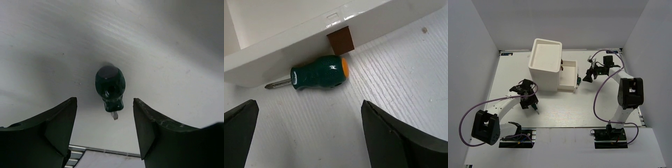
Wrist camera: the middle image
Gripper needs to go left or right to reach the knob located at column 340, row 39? right
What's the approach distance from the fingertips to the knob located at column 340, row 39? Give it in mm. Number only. 66
